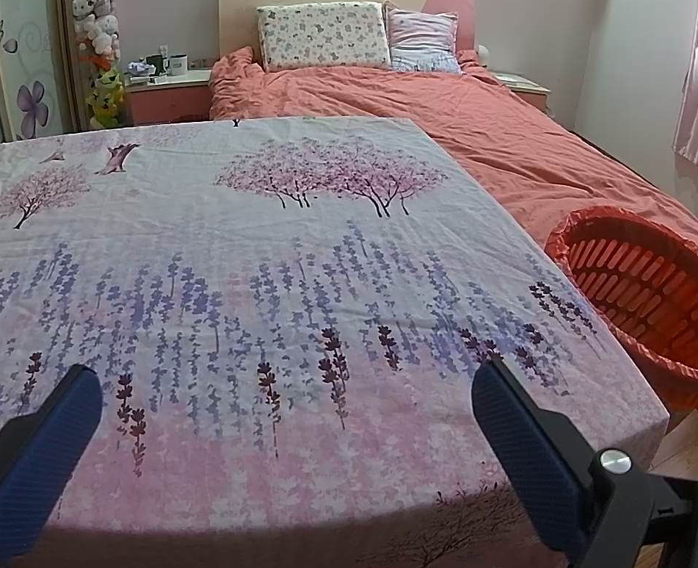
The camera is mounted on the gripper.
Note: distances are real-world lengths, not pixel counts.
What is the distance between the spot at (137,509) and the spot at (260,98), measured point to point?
1582 mm.

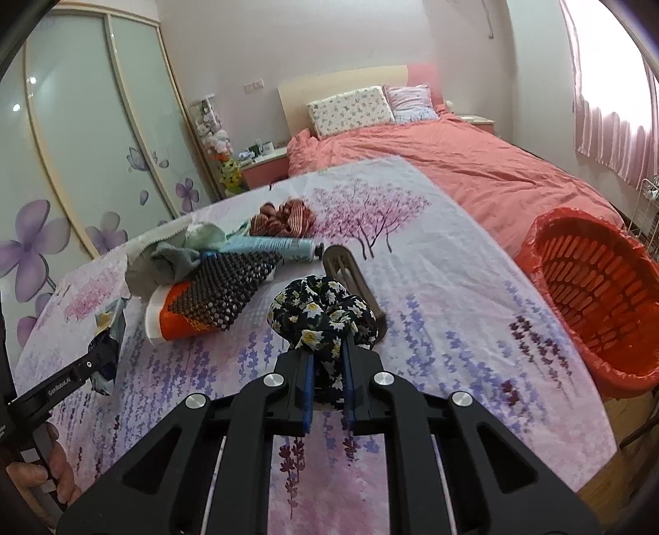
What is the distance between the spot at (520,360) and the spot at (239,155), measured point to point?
2261 mm.

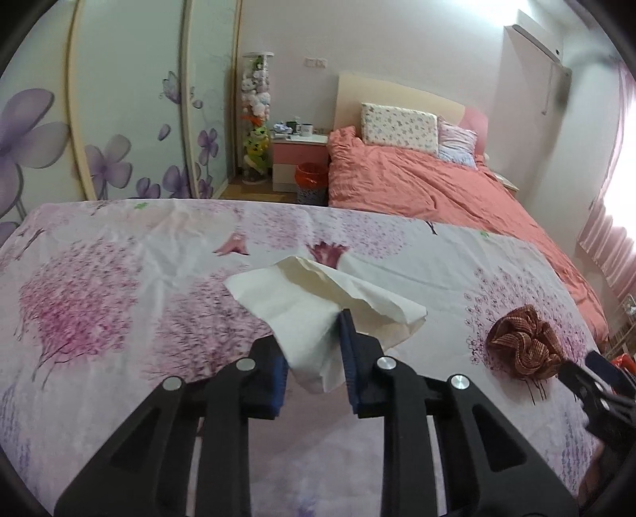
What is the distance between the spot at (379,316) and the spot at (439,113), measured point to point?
2272 mm.

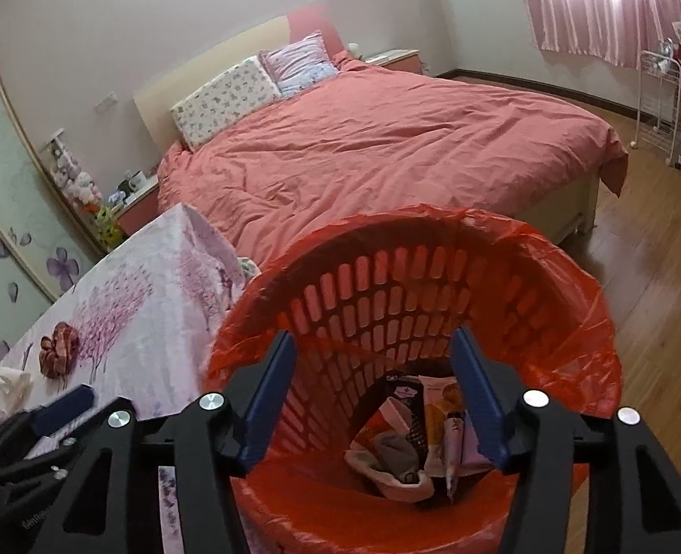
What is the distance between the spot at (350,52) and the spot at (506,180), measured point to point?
2010 mm.

